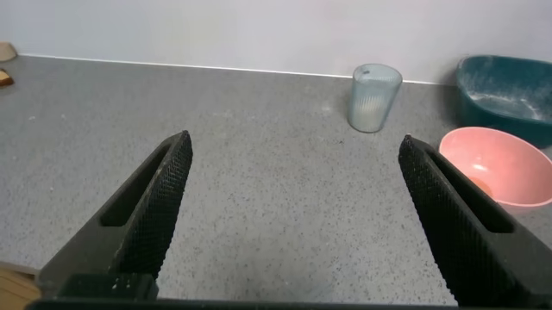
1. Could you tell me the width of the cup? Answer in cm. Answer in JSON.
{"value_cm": 7.8}
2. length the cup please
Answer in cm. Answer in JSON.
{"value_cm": 12.8}
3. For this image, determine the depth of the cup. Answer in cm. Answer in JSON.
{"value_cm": 49.0}
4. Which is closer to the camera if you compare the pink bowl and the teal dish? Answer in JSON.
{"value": "pink bowl"}
